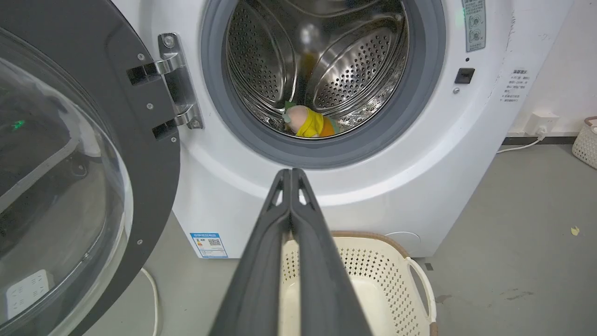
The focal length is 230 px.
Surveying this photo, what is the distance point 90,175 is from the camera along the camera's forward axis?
252 millimetres

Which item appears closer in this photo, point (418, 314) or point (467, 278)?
point (418, 314)

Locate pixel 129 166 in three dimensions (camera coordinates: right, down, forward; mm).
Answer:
(-207, 5, 279)

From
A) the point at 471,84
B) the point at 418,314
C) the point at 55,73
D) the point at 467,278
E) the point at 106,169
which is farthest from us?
the point at 467,278

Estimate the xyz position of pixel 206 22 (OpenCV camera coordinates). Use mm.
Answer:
(-115, -180, 288)

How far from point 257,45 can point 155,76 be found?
17.14 inches

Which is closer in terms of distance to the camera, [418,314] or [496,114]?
[496,114]

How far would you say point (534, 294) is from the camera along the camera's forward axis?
511 mm

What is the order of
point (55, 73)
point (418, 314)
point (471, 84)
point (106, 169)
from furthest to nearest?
1. point (418, 314)
2. point (471, 84)
3. point (106, 169)
4. point (55, 73)

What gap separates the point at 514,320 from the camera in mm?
474

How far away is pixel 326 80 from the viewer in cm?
70.5

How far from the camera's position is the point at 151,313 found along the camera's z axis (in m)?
0.52

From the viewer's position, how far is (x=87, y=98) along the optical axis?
0.743 feet

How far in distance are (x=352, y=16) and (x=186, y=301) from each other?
840 millimetres

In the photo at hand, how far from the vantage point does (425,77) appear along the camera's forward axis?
0.32 m

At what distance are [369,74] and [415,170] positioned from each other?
377 mm

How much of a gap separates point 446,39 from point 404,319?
493mm

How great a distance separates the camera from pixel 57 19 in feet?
0.62

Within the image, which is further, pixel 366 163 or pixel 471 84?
pixel 366 163

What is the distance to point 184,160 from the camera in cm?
39.9

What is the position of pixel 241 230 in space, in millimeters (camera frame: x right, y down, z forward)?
(-124, 155, 515)

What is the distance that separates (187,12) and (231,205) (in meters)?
0.33

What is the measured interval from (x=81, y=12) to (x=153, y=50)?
0.10 metres
